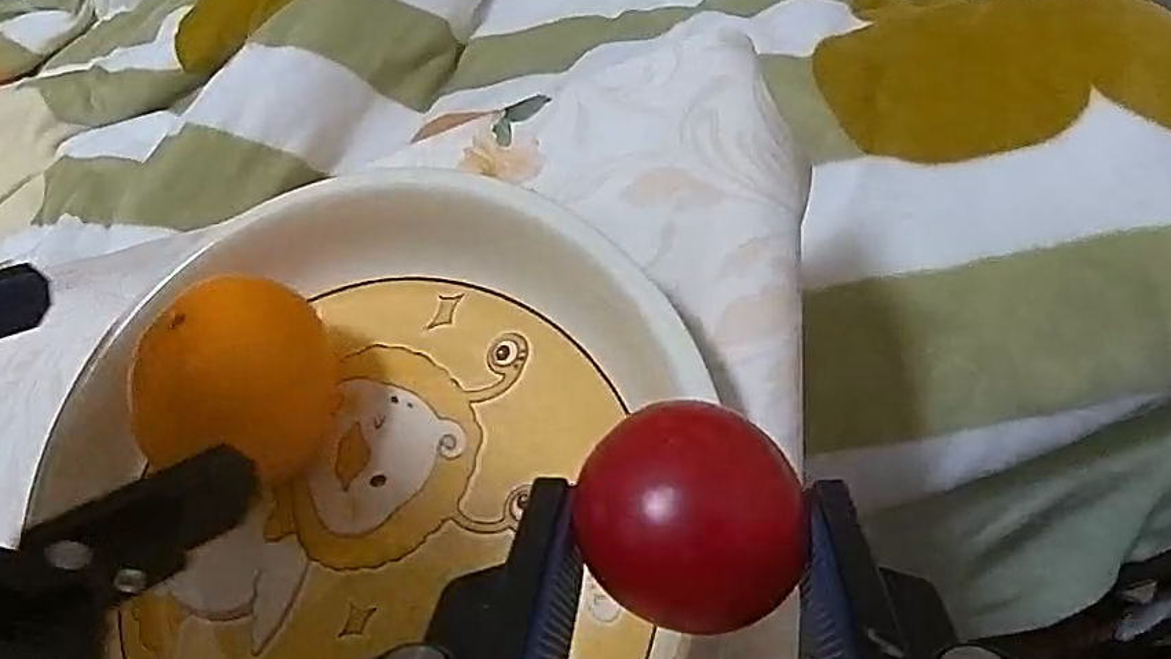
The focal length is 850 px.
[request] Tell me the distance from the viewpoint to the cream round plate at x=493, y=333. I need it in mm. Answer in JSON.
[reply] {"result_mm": 220}
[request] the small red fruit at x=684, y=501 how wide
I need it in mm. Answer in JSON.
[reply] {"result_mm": 32}
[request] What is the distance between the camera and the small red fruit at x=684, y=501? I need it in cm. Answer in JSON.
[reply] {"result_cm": 10.3}
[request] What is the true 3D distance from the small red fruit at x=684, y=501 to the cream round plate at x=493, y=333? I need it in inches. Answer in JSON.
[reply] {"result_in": 5.0}
